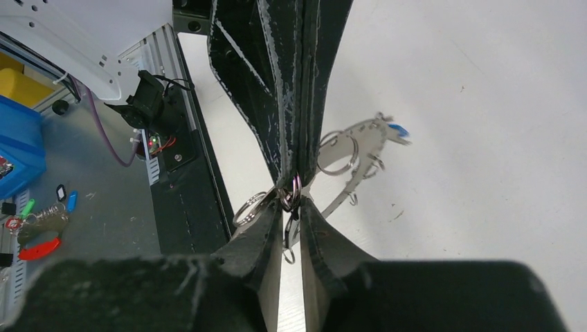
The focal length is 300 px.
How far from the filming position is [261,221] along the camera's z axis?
10.8 cm

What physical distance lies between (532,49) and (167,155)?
637 mm

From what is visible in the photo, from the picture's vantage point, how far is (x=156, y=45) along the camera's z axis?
73.2cm

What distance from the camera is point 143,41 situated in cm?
75.8

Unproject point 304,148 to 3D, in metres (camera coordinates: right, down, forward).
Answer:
(0.004, -0.008, 0.118)

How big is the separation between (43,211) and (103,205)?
0.592 ft

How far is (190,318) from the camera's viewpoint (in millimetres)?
32

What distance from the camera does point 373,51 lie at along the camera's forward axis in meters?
0.521

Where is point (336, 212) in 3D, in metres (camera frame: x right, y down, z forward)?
(0.063, 0.066, 0.448)

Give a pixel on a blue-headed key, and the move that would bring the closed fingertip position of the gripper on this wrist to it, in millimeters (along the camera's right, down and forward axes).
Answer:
(397, 129), offset (160, -78, 308)

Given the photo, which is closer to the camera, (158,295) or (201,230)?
(158,295)

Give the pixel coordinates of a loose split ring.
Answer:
(250,207)

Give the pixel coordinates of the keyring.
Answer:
(362, 142)

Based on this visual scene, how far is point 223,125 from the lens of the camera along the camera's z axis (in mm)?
576

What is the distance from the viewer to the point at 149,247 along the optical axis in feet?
1.767

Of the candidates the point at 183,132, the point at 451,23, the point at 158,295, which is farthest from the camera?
the point at 183,132

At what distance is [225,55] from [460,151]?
1.256ft

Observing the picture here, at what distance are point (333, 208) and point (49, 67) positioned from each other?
771 millimetres

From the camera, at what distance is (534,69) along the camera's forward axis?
16.60 inches
